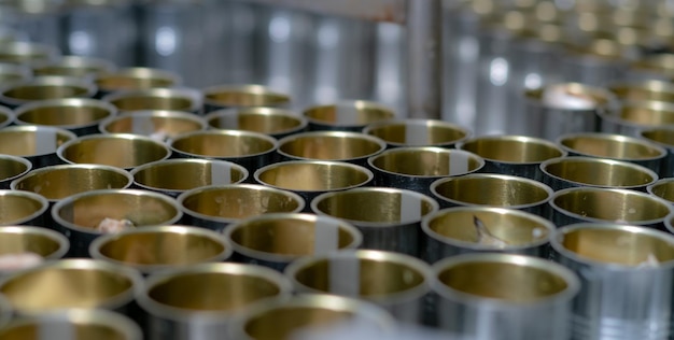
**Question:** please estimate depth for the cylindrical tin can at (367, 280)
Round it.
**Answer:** 80 cm

